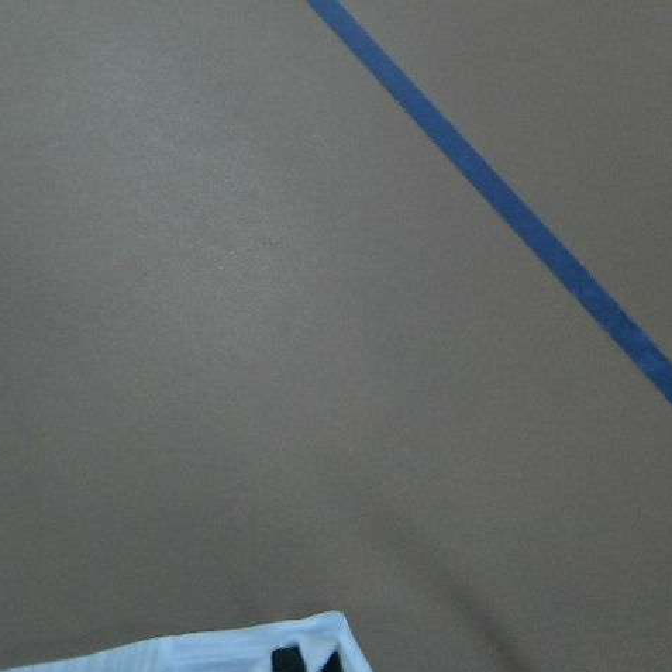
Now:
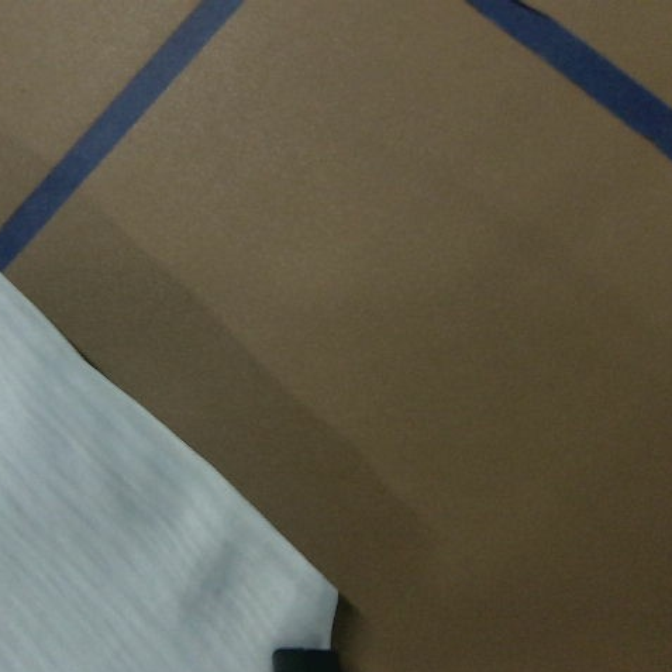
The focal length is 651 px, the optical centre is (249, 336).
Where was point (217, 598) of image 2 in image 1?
out of view
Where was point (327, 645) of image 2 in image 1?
out of view
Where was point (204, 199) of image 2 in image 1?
out of view
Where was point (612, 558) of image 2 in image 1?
out of view
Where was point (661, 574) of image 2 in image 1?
out of view
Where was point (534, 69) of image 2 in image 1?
out of view
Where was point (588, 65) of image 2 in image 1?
out of view
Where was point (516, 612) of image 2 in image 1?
out of view
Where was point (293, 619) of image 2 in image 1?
out of view
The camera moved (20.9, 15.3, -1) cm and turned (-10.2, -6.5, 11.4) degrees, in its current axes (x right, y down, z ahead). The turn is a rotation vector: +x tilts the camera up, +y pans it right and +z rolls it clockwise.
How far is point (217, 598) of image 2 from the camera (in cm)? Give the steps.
In image 1: out of view, so can't triangulate
Depth ≈ 16.6 cm
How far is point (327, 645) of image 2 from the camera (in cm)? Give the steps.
In image 1: out of view, so can't triangulate
Depth ≈ 16.2 cm
